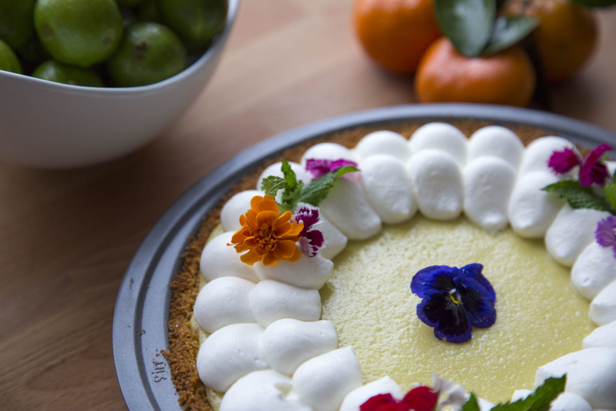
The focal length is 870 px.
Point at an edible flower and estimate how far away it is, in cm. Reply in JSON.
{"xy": [455, 301], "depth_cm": 37.1}
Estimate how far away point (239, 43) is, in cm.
56.1
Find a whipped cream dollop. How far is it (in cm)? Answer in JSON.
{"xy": [296, 342], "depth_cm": 35.5}
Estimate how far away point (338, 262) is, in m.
0.398
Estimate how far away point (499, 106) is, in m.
0.465
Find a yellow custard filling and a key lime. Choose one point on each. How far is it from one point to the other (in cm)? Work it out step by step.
Yellow custard filling: pixel (414, 343), depth ≈ 36.9 cm
Key lime: pixel (147, 55), depth ≈ 41.2 cm
Difference across the image ≈ 17.8 cm
Depth difference = 41.2 - 36.9 = 4.3 cm
Straight-line distance = √(difference across the image² + depth difference²) = √(17.8² + 4.3²) = 18.3 cm
